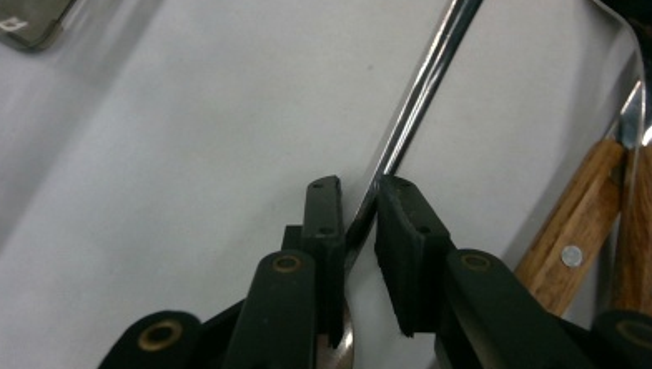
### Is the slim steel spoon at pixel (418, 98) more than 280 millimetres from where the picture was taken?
Nope

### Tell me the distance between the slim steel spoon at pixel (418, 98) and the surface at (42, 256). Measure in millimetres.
130 millimetres

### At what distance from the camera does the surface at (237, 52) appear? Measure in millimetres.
120 millimetres

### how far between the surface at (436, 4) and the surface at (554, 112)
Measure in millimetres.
52 millimetres

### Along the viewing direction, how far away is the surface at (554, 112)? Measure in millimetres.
113 millimetres

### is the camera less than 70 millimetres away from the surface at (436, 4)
Nope

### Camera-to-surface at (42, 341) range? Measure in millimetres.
111 millimetres

